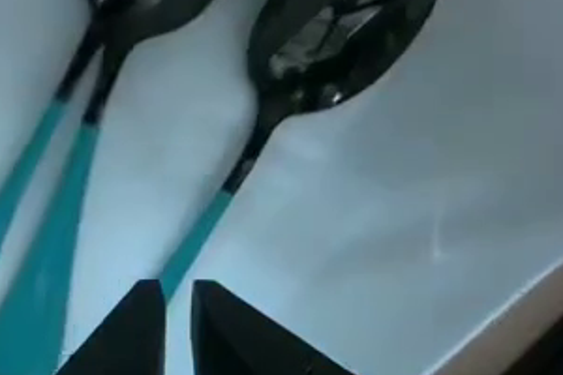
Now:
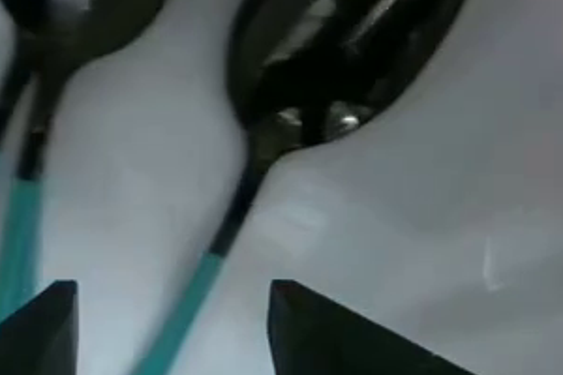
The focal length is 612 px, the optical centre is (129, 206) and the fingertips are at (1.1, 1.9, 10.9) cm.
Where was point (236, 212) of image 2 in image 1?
[246, 160]
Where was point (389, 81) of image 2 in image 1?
[368, 71]
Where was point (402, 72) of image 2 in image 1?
[379, 64]
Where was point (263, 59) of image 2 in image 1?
[277, 48]
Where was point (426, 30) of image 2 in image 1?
[400, 34]
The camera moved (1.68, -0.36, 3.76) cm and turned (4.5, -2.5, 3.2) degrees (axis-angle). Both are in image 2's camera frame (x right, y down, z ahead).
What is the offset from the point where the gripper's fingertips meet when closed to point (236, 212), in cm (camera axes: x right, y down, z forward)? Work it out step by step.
In image 1: (246, 160)
Lens distortion: small
Corrected for the turn = (246, 160) rotated by (-4.5, 2.5, -3.2) degrees = (272, 201)
Parallax in x = 272 - 236 = 36 px
Pixels from centre = 272 - 129 = 143 px
Depth = (focal length * move right - pixels from centre * move ahead) / parallax = (612 * 1.68 - 143 * 3.76) / 36 = (1028.16 - 537.68) / 36 = 490.48 / 36 = 13.6 cm
Right of the camera = (x - centre x) * depth / focal length = (236 - 129) * 13.6 / 612 = 2.4 cm
Down from the camera = (y - centre y) * depth / focal length = (212 - 206) * 13.6 / 612 = 0.1 cm
From the fingertips = (right, down, depth) - fingertips = (2.4, 0.1, 13.6) - (1.1, 1.9, 10.9) = (1.3, -1.8, 2.7) cm
Between the fingers? no
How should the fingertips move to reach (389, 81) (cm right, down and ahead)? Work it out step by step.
In image 1: (368, 71)
Lens distortion: small, but the parallax is too slight for a reliable depth
Estimated depth ≈ 11.0 cm
Right of the camera = (x - centre x) * depth / focal length = (389 - 129) * 11.0 / 612 = 4.7 cm
Down from the camera = (y - centre y) * depth / focal length = (81 - 206) * 11.0 / 612 = -2.2 cm
From the fingertips = (right, down, depth) - fingertips = (4.7, -2.2, 11.0) - (1.1, 1.9, 10.9) = (3.6, -4.1, 0.1) cm
Between the fingers? no
